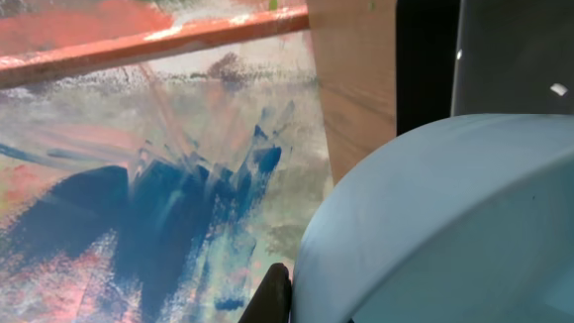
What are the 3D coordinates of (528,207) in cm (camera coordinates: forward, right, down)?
(10.9, 8.5, 1.6)

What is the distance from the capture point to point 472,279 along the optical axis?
11.9 centimetres

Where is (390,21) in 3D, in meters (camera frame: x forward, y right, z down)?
(0.285, 0.092, -0.125)

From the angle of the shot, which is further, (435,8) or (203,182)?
(203,182)

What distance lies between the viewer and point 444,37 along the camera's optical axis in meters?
0.209

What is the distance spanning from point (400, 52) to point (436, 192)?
17.6 centimetres

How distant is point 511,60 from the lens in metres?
0.174

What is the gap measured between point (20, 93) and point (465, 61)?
1.875 ft

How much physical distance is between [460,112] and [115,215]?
56.5cm

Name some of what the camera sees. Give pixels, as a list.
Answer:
- light blue cup [451, 234]

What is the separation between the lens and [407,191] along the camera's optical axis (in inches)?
2.62

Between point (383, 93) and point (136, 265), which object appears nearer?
point (383, 93)

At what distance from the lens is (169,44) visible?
0.494 m

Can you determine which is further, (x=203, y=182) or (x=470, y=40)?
(x=203, y=182)

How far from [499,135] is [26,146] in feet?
2.040

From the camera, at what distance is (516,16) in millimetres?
165

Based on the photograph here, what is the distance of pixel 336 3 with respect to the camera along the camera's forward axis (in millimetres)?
388

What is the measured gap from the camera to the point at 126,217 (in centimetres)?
57.6
